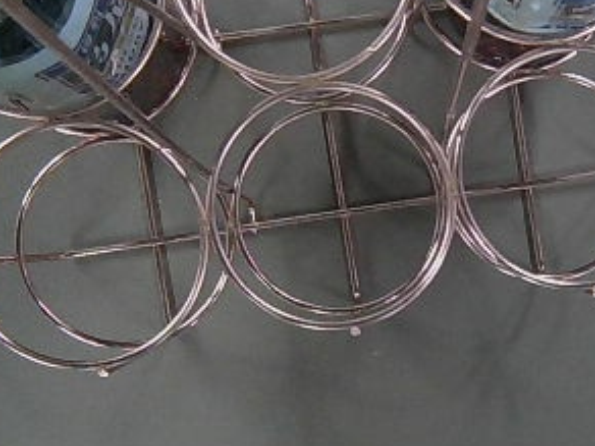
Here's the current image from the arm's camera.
The depth at the point at [430, 68] is 444 mm.
The segment joining the point at [269, 332] and the point at [430, 68] has a length of 145 mm.
The depth at the point at [479, 5] is 255 mm.
Looking through the camera, the point at [412, 198] is about 441 mm away.
